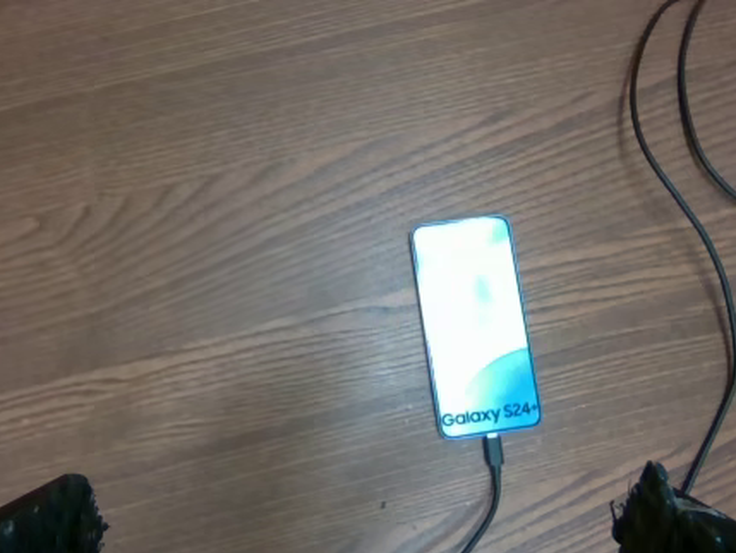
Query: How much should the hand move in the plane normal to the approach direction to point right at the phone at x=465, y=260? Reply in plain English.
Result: The gripper should go 70 millimetres to the right and 77 millimetres down.
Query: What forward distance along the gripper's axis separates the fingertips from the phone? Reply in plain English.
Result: About 317 millimetres along the axis.
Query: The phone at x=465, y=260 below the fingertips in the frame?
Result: No.
